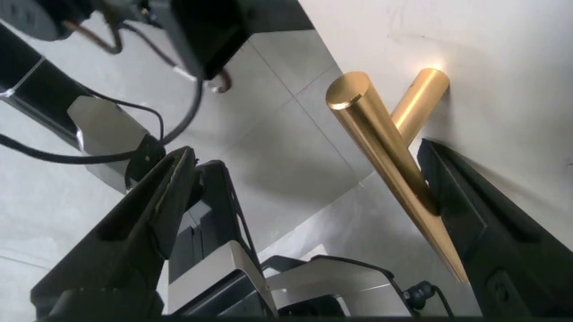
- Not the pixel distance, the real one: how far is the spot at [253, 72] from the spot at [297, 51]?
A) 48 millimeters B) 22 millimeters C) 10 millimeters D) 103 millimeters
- D
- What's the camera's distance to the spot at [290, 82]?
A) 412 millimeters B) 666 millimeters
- B
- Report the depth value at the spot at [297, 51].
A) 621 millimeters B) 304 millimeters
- A
